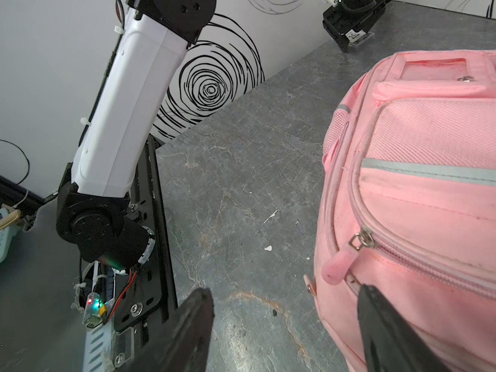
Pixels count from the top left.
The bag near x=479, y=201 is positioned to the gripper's right.
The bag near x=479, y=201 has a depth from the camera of 5.3 in.
